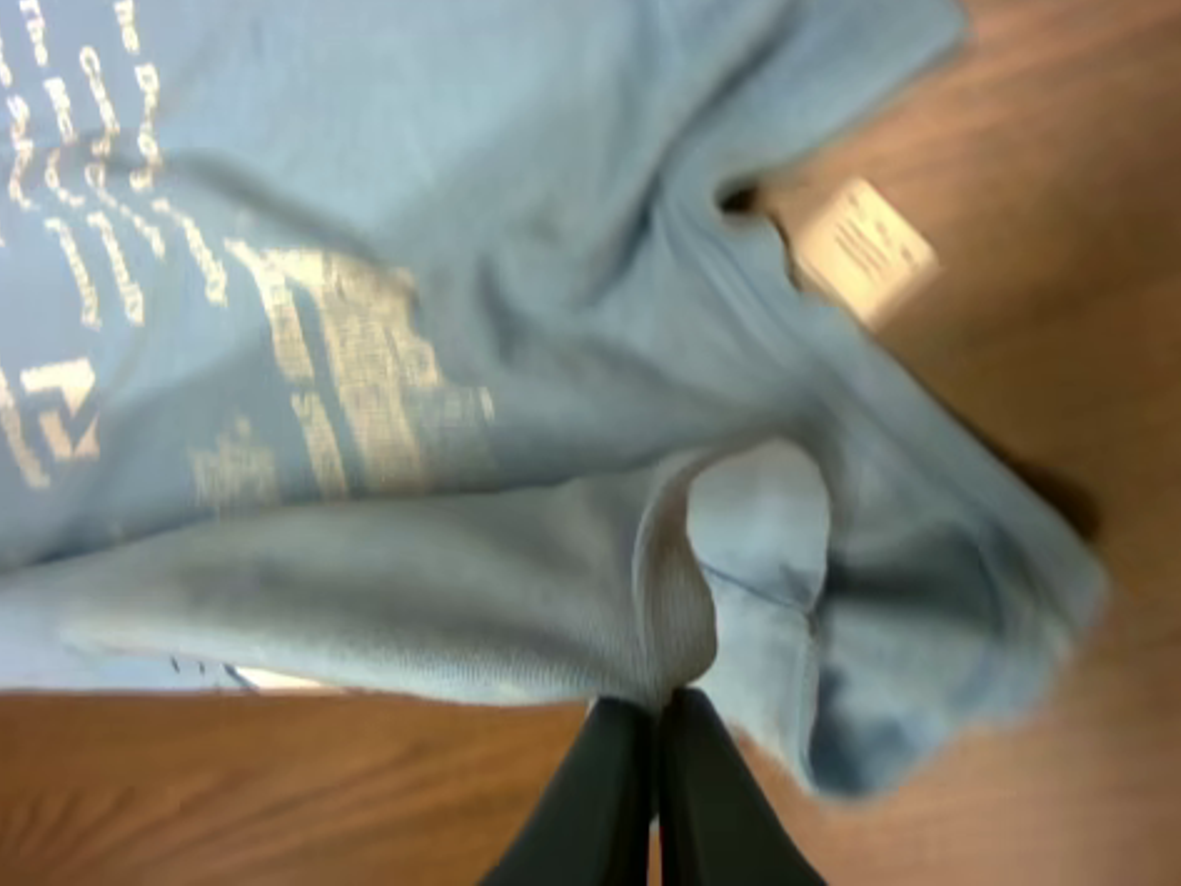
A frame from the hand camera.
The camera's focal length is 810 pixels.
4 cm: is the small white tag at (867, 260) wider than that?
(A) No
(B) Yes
(A)
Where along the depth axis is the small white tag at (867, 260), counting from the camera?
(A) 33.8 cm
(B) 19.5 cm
(B)
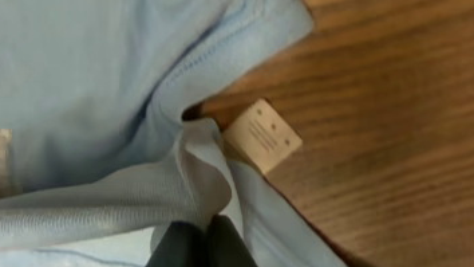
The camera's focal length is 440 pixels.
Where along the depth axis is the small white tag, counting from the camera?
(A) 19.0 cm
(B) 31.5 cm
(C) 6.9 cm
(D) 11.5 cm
(A)
